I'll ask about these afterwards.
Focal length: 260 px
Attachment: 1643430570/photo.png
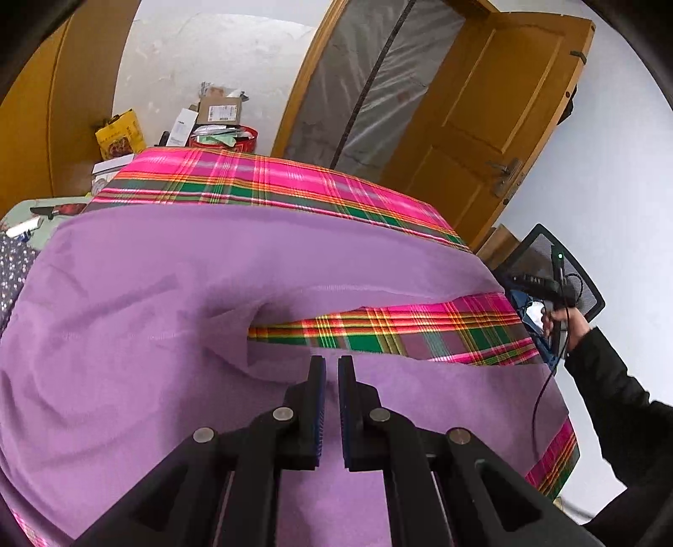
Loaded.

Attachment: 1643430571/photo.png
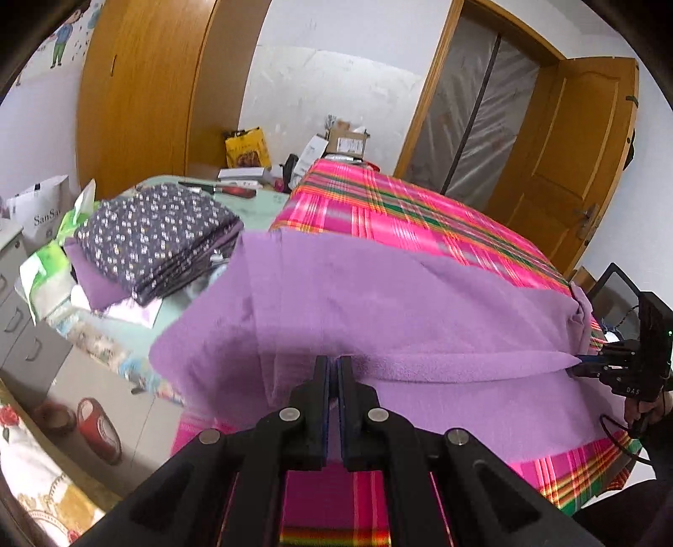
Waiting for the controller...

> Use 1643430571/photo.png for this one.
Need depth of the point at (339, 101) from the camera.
109.5cm
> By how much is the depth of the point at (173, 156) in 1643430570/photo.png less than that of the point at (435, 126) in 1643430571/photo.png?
97.7cm
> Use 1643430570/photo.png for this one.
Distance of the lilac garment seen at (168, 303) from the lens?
18.1cm
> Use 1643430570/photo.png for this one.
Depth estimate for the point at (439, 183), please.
113.3cm
